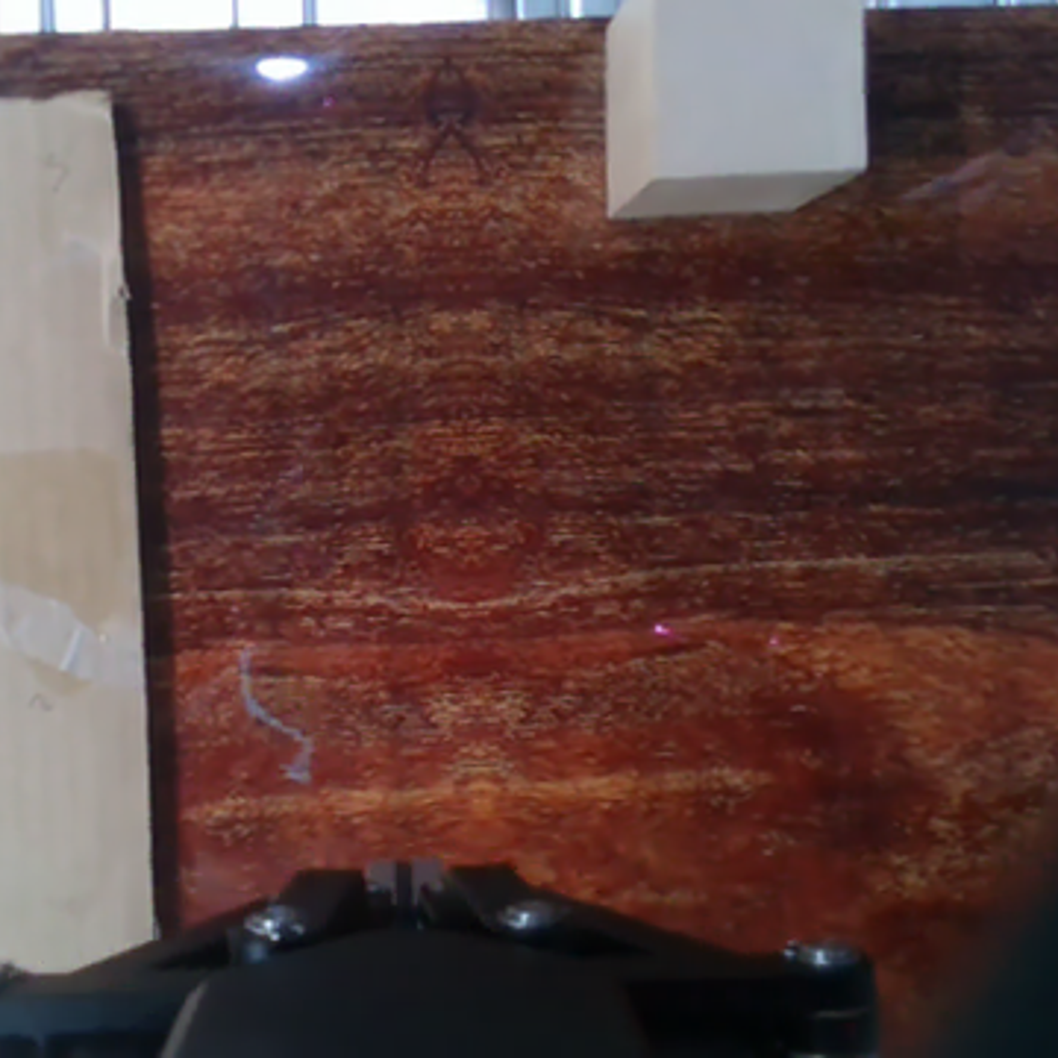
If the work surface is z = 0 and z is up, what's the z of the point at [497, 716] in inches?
It's 0.0 inches up.
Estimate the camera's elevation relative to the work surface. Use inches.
It's 16.4 inches up.
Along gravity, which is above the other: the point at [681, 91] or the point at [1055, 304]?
It's the point at [681, 91].
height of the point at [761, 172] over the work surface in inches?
It's 2.3 inches up.
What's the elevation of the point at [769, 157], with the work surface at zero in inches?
It's 2.4 inches up.
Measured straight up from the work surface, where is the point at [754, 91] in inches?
Its height is 2.4 inches.
